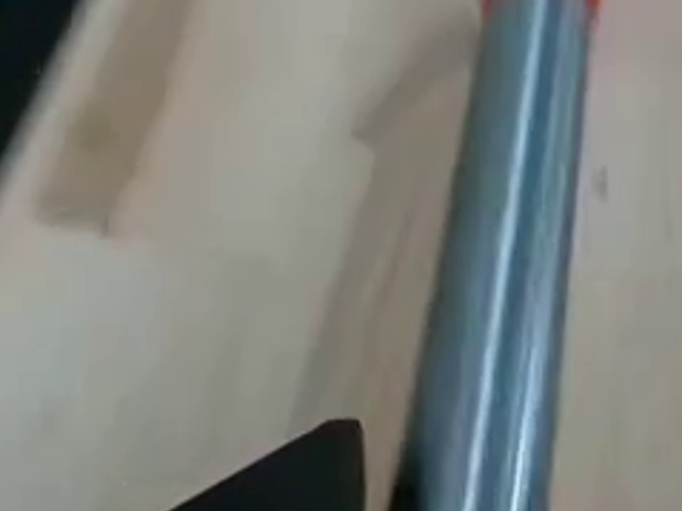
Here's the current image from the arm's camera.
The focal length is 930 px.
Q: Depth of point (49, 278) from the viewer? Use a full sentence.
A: The camera's distance to point (49, 278) comes out to 16.5 cm.
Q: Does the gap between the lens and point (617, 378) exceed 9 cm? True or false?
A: true
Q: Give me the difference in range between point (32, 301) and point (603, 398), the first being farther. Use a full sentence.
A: In this image, point (32, 301) is behind point (603, 398) by roughly 2.4 cm.
